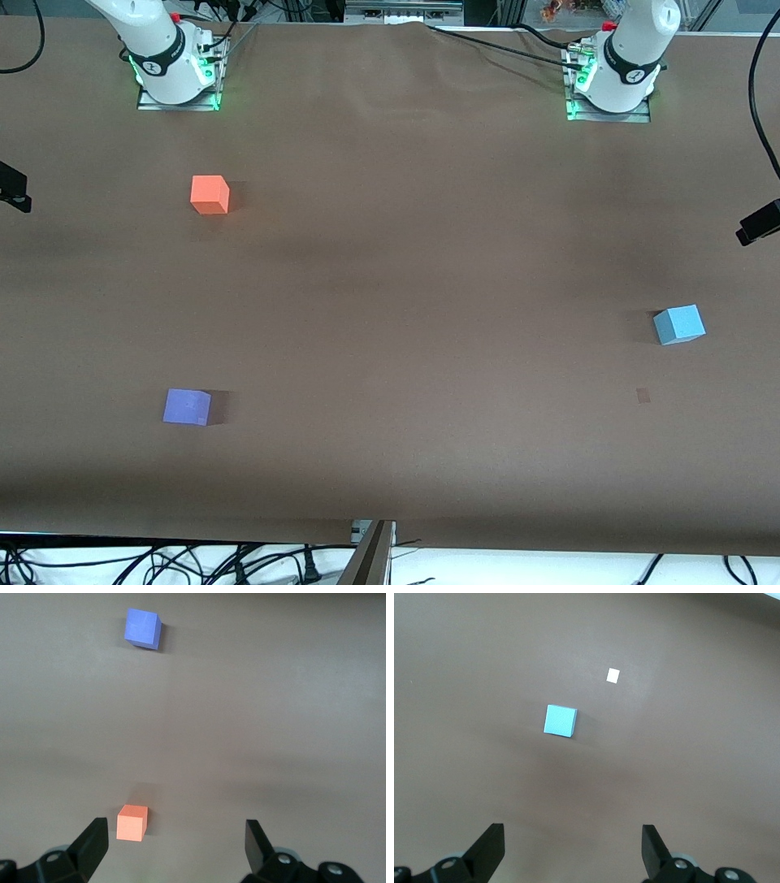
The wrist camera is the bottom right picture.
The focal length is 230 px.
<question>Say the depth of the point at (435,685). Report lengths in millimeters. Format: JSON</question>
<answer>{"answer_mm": 547}</answer>
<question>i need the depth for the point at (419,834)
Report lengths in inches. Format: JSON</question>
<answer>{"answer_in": 23.9}</answer>
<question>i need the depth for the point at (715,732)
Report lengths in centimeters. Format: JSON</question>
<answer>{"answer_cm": 55.5}</answer>
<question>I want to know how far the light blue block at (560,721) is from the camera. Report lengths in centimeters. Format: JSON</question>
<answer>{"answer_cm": 49.9}</answer>
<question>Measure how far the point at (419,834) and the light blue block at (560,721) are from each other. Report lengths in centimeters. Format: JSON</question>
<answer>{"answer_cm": 49.1}</answer>
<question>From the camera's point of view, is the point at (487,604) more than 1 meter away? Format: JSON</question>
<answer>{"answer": false}</answer>
